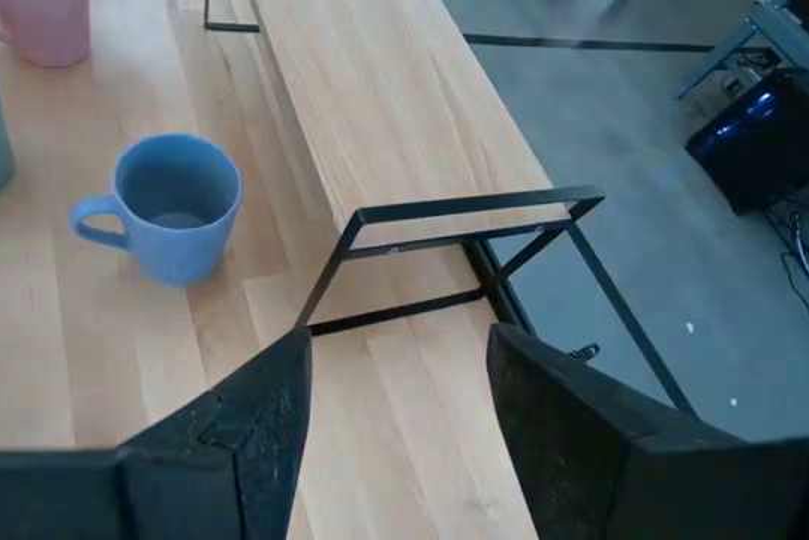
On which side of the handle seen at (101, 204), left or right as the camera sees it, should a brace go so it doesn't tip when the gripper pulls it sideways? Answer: right
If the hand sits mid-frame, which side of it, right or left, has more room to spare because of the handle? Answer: right
